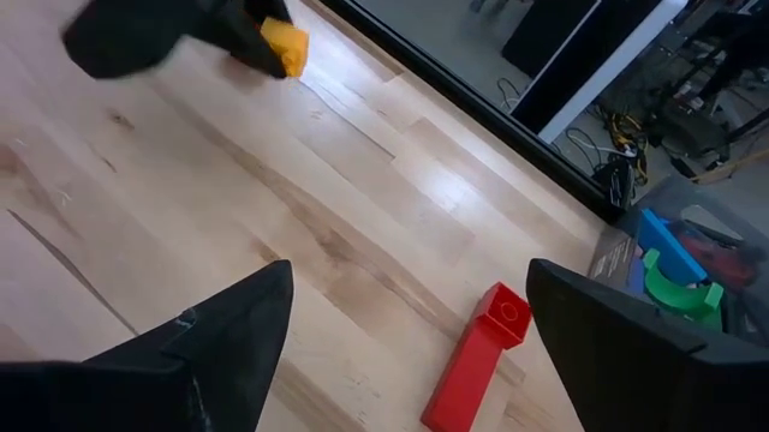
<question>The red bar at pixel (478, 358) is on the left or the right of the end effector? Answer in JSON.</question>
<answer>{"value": "right"}</answer>
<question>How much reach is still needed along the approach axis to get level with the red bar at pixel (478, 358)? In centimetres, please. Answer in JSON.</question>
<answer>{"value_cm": 10.4}</answer>
